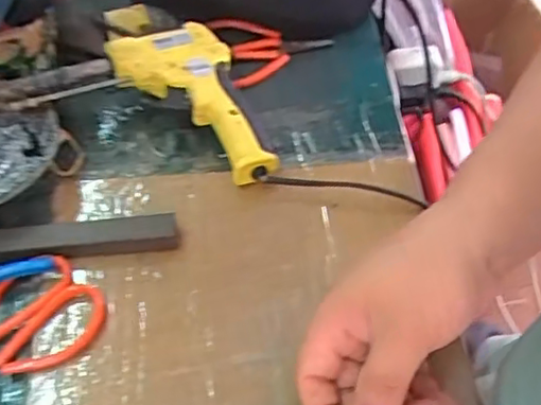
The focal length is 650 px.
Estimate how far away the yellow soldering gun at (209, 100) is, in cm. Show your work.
Opposite edges: (115, 37), (271, 173)
True size ≈ 15.5 cm
Apparent size = sqrt((271 - 115)^2 + (173 - 37)^2) = 207 px
Depth = focal length * true size / apparent size = 650 * 15.5 / 207 = 48.7 cm
